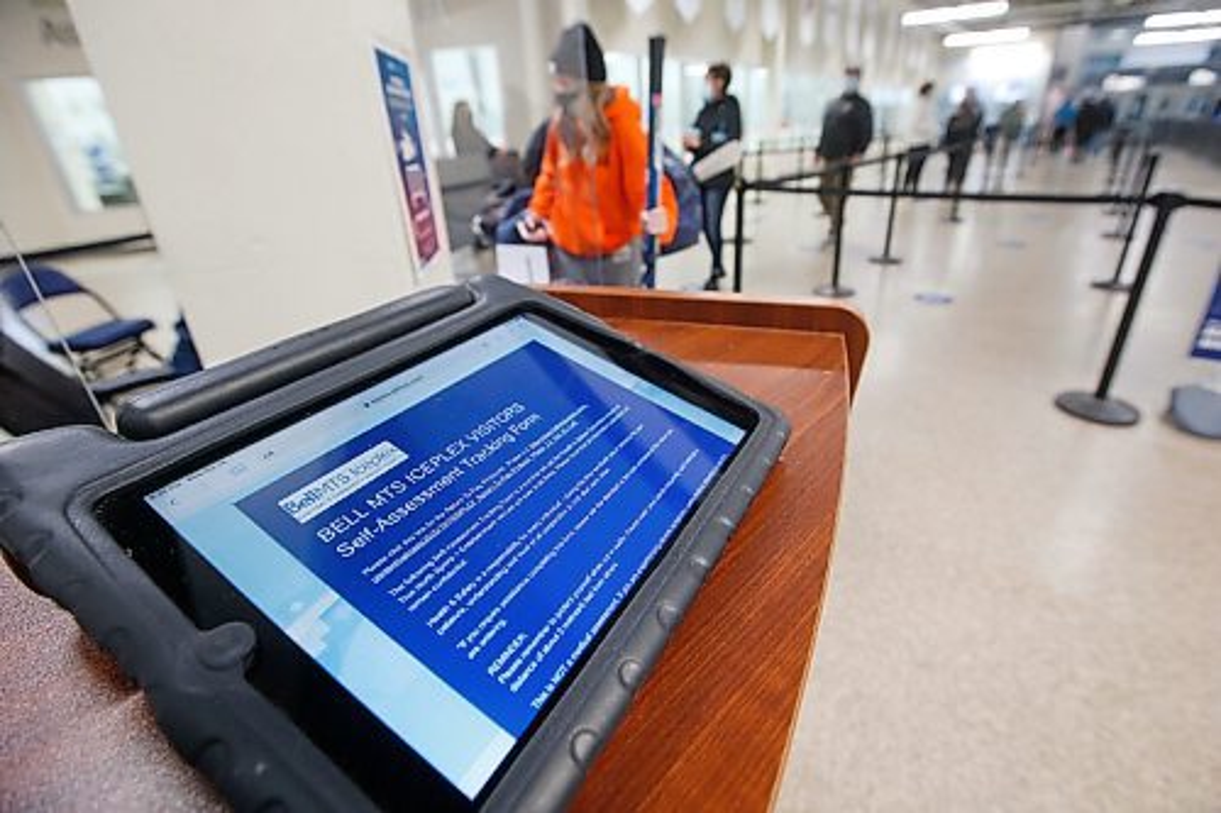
**Question:** Which of the wall-mounted sign near x=409, y=155 and the stanchion post near x=1102, y=391 is the camera farther from?
A: the stanchion post
B: the wall-mounted sign
**Answer:** A

**Question:** Point x=465, y=560 is it farther from camera than the backpack near x=684, y=203?
A: Yes
B: No
**Answer:** B

**Question:** Q: distance between the person wearing mask near x=592, y=174 and the backpack near x=684, y=203?
A: 0.65 meters
B: 0.19 meters
C: 0.43 meters
D: 0.29 meters
**Answer:** A

